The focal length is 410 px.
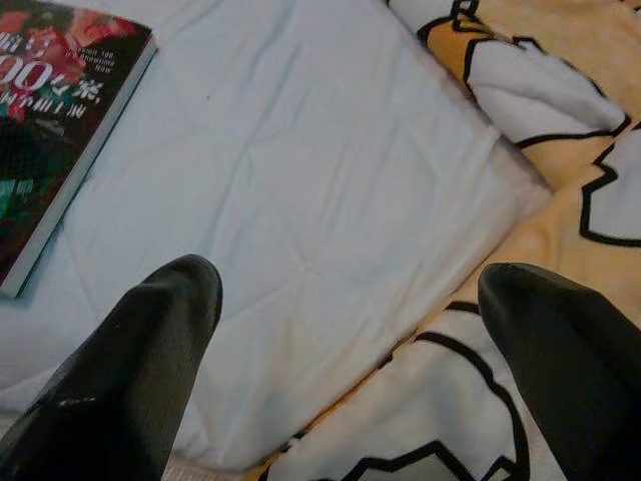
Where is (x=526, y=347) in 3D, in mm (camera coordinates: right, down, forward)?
(43, 23, 85)

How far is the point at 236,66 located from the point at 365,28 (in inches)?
4.67

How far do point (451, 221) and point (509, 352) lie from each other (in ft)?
0.523

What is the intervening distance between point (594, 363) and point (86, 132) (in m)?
0.264

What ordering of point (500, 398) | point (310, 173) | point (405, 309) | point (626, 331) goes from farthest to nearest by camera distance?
1. point (310, 173)
2. point (405, 309)
3. point (500, 398)
4. point (626, 331)

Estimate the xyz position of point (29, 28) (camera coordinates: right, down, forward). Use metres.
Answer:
(-0.194, -0.139, 0.271)

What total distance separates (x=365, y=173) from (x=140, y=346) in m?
0.211

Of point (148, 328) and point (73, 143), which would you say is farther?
point (73, 143)

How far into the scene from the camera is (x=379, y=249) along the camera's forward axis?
0.233 metres

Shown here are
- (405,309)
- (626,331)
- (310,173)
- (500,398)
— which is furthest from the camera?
(310,173)

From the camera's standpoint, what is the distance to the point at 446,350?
0.190 metres

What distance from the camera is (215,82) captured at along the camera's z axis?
0.286 metres

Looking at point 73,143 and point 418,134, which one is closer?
point 73,143

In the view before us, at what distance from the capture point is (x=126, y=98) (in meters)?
0.266

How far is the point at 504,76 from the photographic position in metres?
0.285

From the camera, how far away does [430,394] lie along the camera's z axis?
0.607 ft

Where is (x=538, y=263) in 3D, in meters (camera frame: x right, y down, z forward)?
(0.111, 0.013, 0.207)

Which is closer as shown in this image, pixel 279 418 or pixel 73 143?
pixel 279 418

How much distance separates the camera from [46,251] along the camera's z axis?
0.216 m

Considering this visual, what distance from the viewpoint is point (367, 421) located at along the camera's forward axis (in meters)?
0.184

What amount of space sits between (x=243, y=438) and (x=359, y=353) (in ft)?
0.235

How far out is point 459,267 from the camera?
22.8cm

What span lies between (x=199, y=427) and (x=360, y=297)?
0.105 metres
